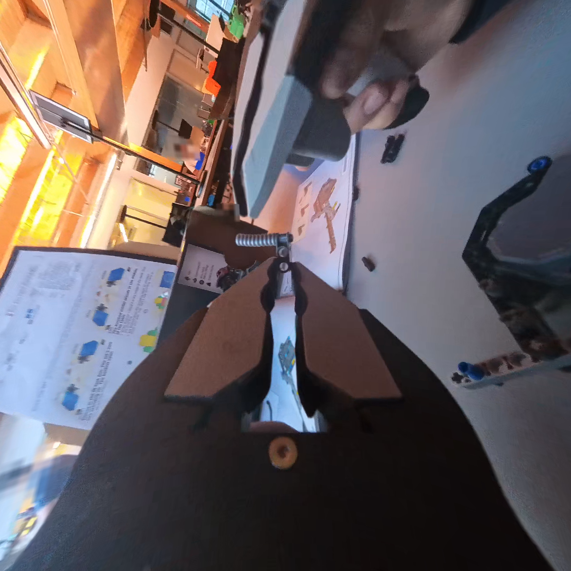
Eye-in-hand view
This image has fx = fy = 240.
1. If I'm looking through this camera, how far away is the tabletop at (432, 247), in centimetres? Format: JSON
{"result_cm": 16.5}
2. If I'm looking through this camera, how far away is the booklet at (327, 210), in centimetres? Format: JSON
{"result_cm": 29.4}
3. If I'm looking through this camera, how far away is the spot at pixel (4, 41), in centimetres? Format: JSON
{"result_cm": 313.2}
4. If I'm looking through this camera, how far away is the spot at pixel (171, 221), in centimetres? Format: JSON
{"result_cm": 238.1}
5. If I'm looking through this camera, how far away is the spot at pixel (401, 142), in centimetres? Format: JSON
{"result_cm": 21.7}
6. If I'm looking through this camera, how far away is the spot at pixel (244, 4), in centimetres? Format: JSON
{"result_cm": 246.6}
